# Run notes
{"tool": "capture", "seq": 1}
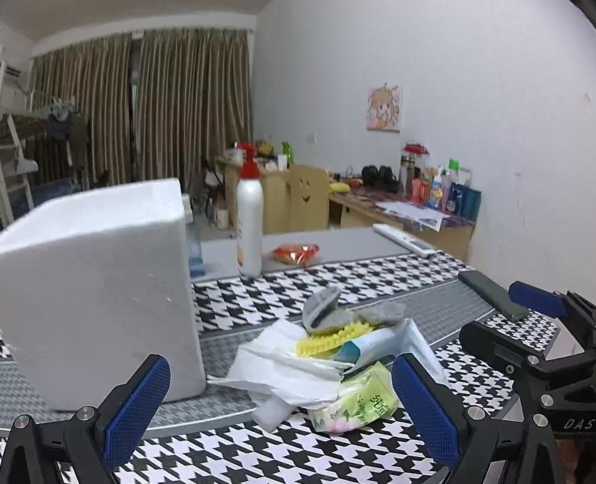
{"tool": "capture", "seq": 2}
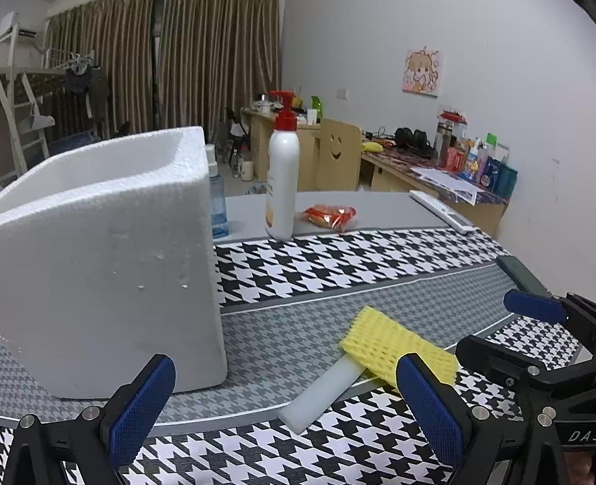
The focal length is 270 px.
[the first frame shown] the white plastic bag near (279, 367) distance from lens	20.9cm
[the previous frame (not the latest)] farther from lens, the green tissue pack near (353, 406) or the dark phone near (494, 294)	the dark phone
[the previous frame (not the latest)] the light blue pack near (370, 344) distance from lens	20.9cm
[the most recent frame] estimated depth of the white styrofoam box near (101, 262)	9.7cm
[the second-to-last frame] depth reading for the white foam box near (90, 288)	12.7cm
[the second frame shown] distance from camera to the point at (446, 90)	114.1cm
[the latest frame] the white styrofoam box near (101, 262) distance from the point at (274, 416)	15.6cm
